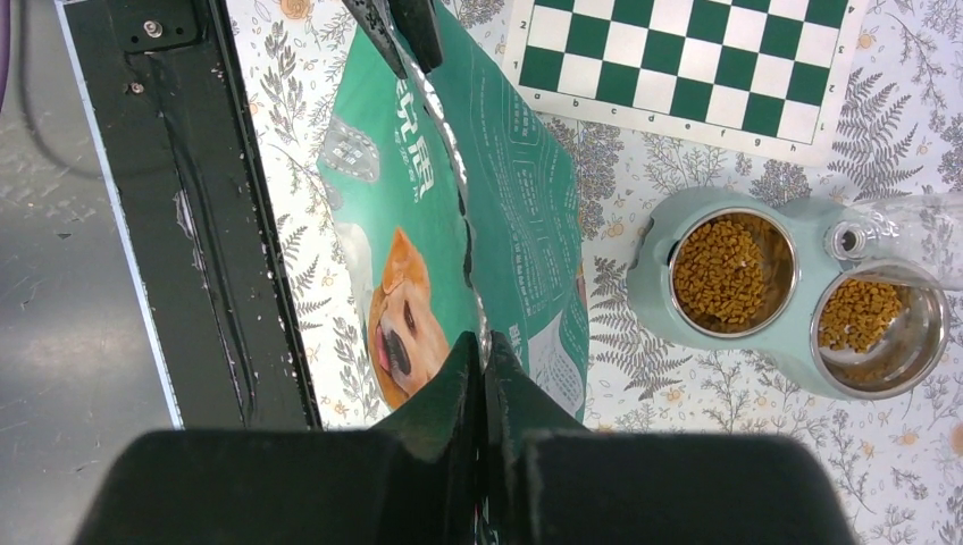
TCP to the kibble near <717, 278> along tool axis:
0.215 metres
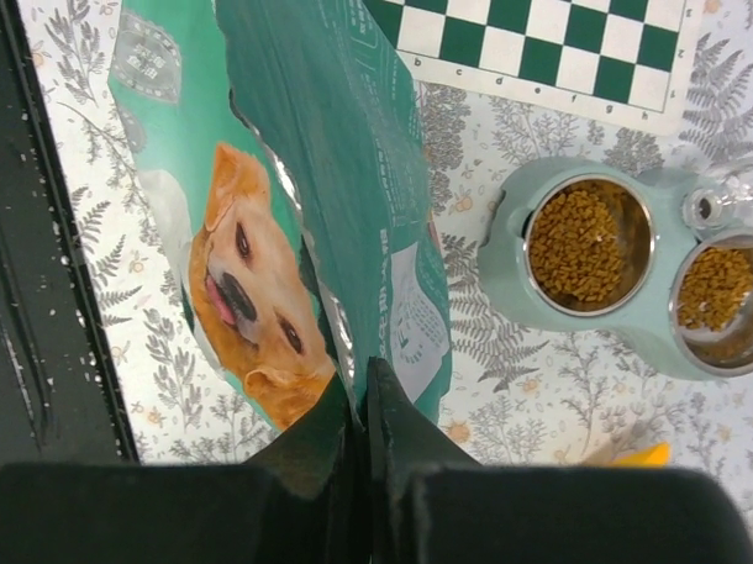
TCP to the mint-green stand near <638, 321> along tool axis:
0.202 metres
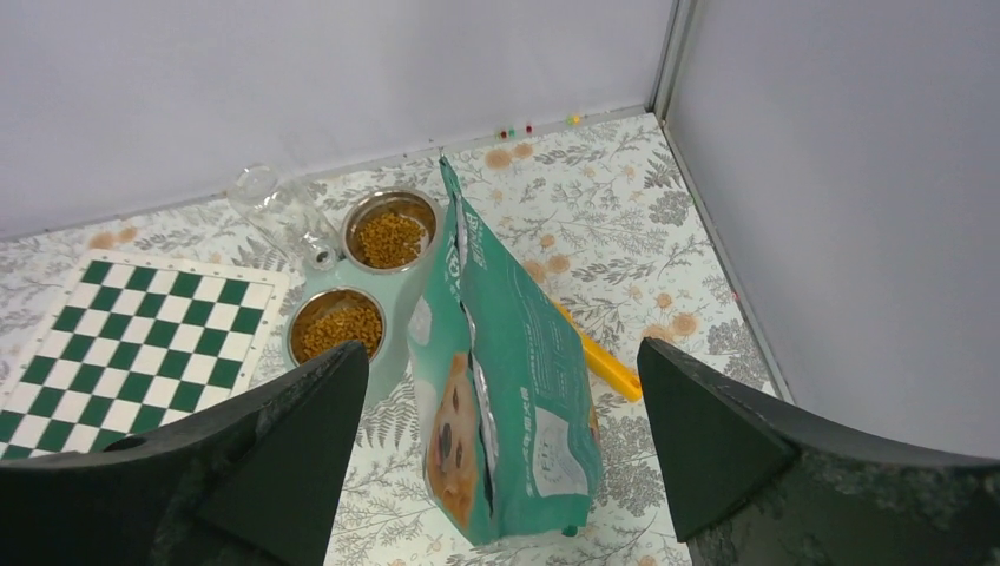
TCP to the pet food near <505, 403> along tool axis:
0.048 metres
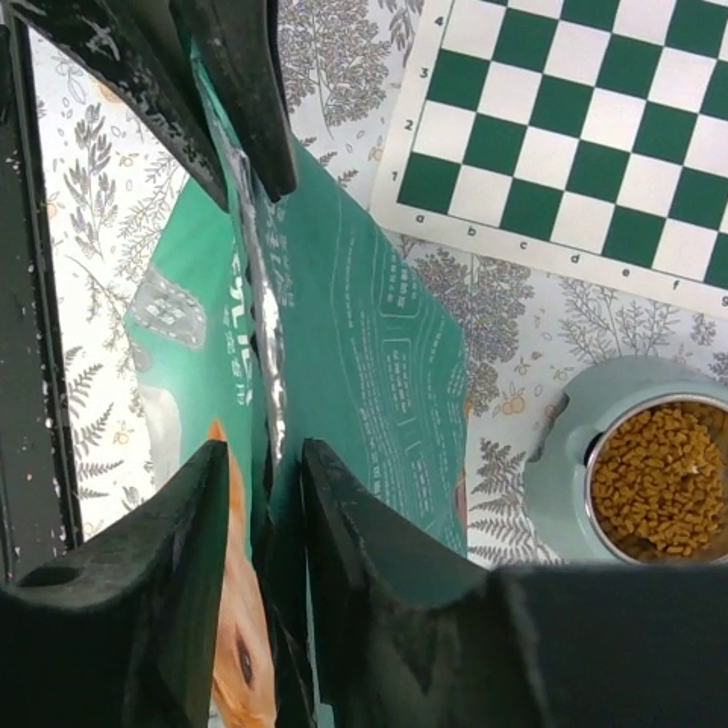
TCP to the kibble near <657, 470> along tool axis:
0.148 metres
